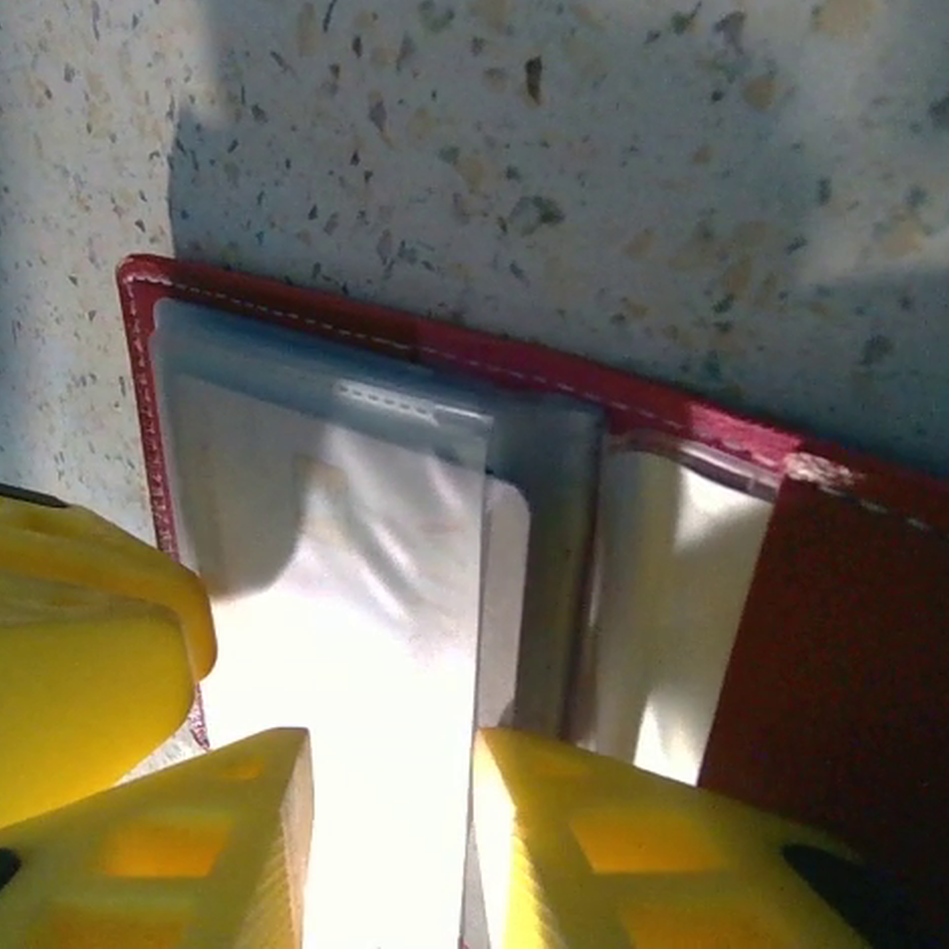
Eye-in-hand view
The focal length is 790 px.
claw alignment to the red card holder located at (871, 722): 0.040 m right; 0.024 m up
